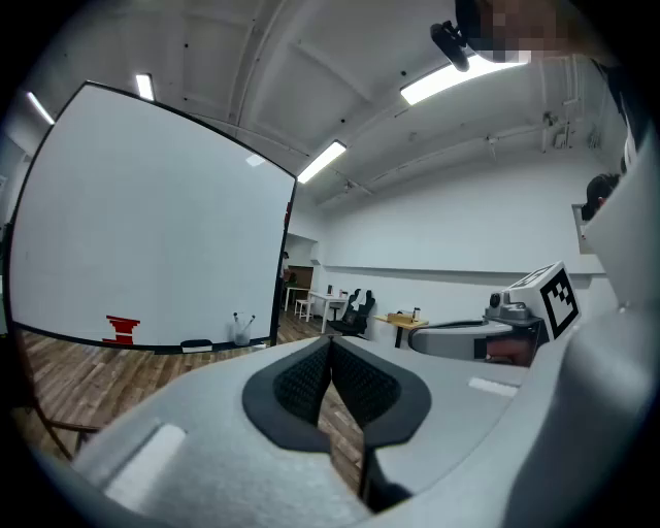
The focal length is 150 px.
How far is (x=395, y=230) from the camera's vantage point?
2.790 meters

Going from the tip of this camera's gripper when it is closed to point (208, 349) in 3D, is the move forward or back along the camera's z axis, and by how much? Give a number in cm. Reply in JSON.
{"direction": "forward", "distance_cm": 35.6}

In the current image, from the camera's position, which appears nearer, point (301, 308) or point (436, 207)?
point (436, 207)

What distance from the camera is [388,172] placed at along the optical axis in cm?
251.7

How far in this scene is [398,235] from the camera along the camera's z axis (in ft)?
8.933

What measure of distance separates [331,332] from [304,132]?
396.7 centimetres

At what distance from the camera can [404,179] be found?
8.918ft

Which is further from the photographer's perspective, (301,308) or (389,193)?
(301,308)

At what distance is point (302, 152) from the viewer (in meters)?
2.654

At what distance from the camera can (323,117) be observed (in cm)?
188.3

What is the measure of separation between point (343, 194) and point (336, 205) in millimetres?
955

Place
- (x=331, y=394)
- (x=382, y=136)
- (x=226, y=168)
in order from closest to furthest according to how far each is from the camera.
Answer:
1. (x=226, y=168)
2. (x=331, y=394)
3. (x=382, y=136)

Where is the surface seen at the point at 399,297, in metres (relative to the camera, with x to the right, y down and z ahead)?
(1.220, 0.633, 2.555)

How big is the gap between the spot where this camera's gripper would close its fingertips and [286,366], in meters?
0.055

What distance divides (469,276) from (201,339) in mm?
2764

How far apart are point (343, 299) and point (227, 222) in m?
3.105

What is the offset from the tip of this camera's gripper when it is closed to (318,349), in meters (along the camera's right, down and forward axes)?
(-0.016, 0.003, -0.018)

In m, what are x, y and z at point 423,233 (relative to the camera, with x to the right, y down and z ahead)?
(1.553, -0.467, 2.341)

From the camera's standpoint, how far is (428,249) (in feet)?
7.334

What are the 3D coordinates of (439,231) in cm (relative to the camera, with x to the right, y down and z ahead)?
(171.9, -47.2, 211.8)

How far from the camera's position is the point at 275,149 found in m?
2.626

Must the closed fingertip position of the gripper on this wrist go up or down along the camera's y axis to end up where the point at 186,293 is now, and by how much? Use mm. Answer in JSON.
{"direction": "down", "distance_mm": 66}

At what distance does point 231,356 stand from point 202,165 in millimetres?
2184

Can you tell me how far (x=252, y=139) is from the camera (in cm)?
237.2

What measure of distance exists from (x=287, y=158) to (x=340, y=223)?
2.084 m

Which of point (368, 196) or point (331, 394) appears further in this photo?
point (368, 196)

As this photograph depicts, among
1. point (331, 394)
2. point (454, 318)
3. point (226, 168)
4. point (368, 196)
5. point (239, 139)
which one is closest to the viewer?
point (226, 168)
